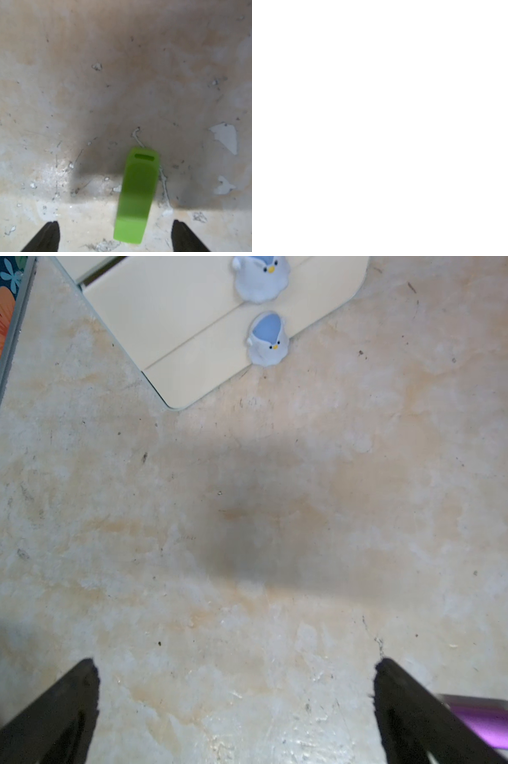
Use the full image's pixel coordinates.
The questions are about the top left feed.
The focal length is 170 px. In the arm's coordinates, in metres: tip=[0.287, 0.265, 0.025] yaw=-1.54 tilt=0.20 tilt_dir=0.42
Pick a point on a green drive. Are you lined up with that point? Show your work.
Green drive: pixel (137, 193)
Where the gripper would land: (109, 211)
Offset right in the image ≈ 0.016 m
Offset up in the image ≈ 0.021 m
Image right, in the arm's axes = (cos(yaw), sin(yaw)) = (cos(-1.54), sin(-1.54)) = (0.031, -1.000)
Image up, in the arm's axes = (-sin(yaw), cos(yaw)) = (1.000, 0.031)
Move = offset right × image right + offset up × image up = 0.016 × (0.031, -1.000) + 0.021 × (1.000, 0.031) = (0.021, -0.015) m
New position = tip + move = (0.287, 0.265) + (0.021, -0.015) = (0.308, 0.250) m
Distance to move = √(0.021² + (-0.015)²) = 0.026 m
Lined up (within 0.02 m)? 0.026 ≥ 0.02, so no
